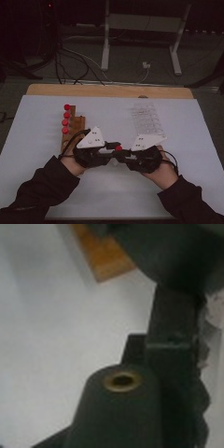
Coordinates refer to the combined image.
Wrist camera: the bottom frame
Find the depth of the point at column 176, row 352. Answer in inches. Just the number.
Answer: 3.0
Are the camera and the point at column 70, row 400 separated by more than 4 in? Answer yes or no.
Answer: yes
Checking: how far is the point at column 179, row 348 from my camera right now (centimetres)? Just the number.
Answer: 7.5
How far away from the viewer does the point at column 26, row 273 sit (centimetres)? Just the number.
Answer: 27.6
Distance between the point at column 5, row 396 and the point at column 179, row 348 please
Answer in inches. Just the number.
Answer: 6.9
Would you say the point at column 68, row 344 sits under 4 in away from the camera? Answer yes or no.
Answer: no
